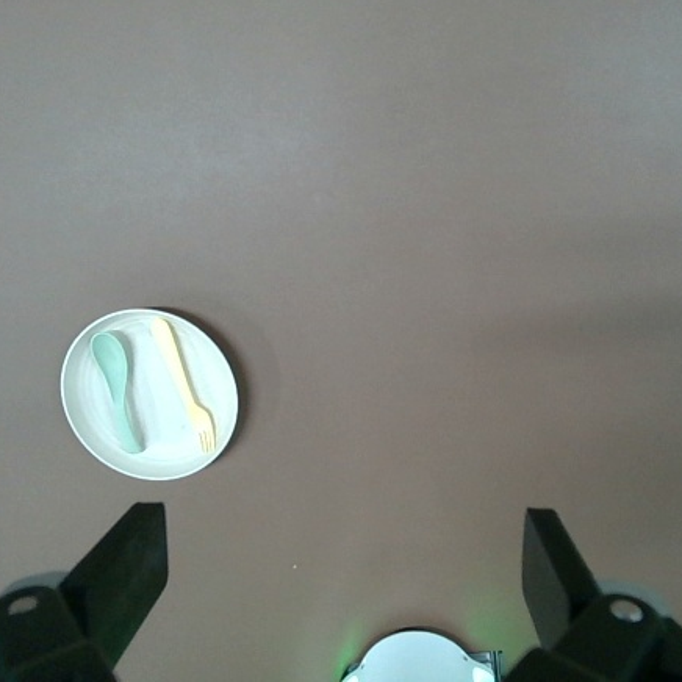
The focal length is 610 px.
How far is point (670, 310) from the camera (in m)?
0.635
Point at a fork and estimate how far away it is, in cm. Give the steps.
Location: (201, 423)
Edges: (154, 320), (214, 448)
Span in pixels = sqrt((214 - 154)^2 + (448 - 320)^2) = 141 px
True span ≈ 15.8 cm
Depth = focal length * true span / span in pixels = 610 * 15.8 / 141 = 68.4 cm
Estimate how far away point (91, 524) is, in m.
0.723
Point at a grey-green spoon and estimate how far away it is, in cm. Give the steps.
Location: (107, 349)
Edges: (103, 332), (136, 452)
Span in pixels = sqrt((136 - 103)^2 + (452 - 332)^2) = 124 px
True span ≈ 14.4 cm
Depth = focal length * true span / span in pixels = 610 * 14.4 / 124 = 70.8 cm
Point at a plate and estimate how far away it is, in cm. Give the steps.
Location: (172, 454)
Edges: (61, 394), (236, 394)
Span in pixels = 236 - 61 = 175 px
True span ≈ 19.6 cm
Depth = focal length * true span / span in pixels = 610 * 19.6 / 175 = 68.3 cm
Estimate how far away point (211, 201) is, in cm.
63.6
